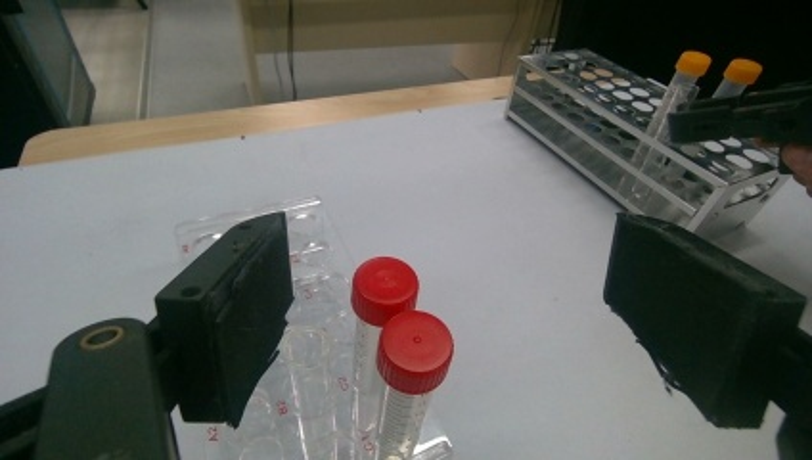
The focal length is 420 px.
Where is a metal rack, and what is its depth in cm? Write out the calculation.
Pixel: (583, 102)
Opposite edges: (517, 70), (754, 214)
Span in pixels = √((754 - 517)² + (214 - 70)²) = 277 px
Real span ≈ 25.8 cm
Distance from the camera = focal length · real span / span in pixels = 420 · 25.8 / 277 = 39.1 cm
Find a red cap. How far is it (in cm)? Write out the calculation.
Pixel: (416, 345)
Opposite edges: (415, 311), (415, 393)
Span in pixels = 393 - 311 = 82 px
Real span ≈ 2.2 cm
Distance from the camera = focal length · real span / span in pixels = 420 · 2.2 / 82 = 11.3 cm
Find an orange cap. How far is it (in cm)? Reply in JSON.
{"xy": [742, 71], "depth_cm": 30.9}
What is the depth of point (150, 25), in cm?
254.5
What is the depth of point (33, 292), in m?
0.261
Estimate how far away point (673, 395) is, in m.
0.248
